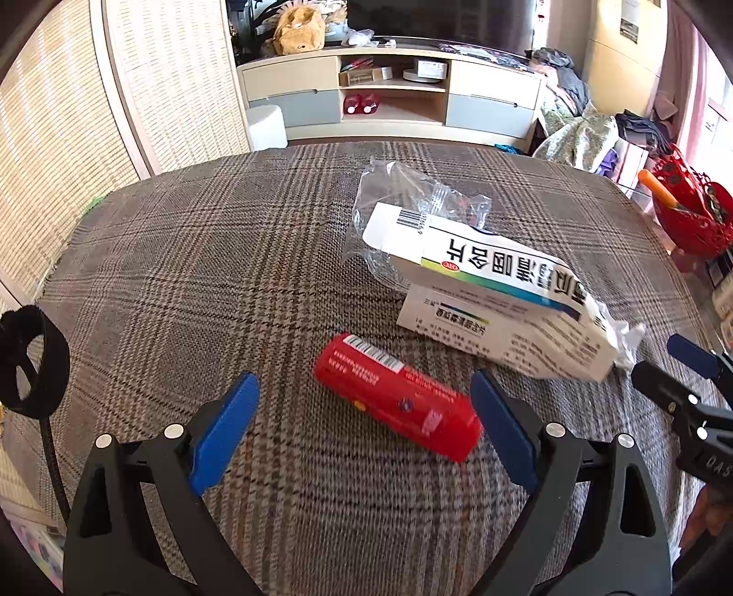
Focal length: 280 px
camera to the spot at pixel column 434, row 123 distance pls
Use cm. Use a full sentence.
Along the camera's viewing axis, the spot at pixel column 434, row 123 is 117.1 centimeters out.

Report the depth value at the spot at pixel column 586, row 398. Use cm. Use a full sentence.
Seen from the camera, the spot at pixel column 586, row 398 lies at a depth of 14.2 centimeters.

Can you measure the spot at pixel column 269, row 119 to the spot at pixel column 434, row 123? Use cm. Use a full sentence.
Measured in 3D, the distance from the spot at pixel column 269, row 119 to the spot at pixel column 434, row 123 is 77.4 centimeters.

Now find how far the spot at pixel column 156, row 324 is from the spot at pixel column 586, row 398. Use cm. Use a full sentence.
The distance of the spot at pixel column 586, row 398 from the spot at pixel column 156, row 324 is about 33.3 centimeters.

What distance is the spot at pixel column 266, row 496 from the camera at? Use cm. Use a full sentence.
Measured from the camera, the spot at pixel column 266, row 496 is 12.0 centimeters away.

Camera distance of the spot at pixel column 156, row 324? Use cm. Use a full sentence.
The camera sees the spot at pixel column 156, row 324 at a depth of 18.6 centimeters.

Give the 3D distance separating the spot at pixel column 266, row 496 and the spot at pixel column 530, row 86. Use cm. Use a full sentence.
The vector from the spot at pixel column 266, row 496 to the spot at pixel column 530, row 86 has a length of 159.9 centimeters.

